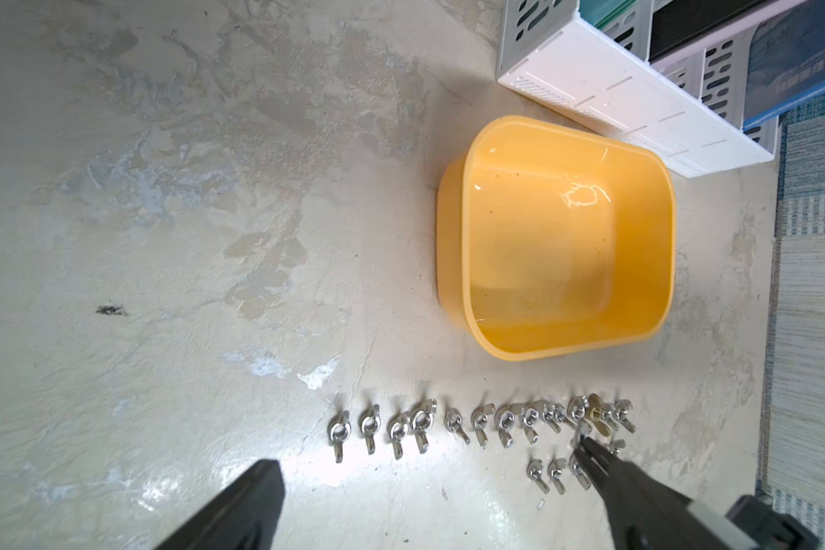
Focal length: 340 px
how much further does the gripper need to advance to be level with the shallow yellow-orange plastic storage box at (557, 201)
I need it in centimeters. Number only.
28.2

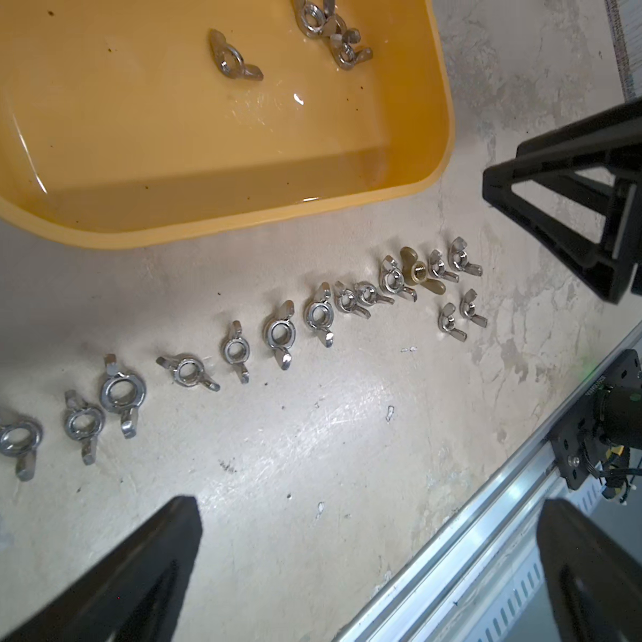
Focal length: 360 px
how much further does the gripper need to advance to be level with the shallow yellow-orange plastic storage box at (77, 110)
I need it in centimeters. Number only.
14.4

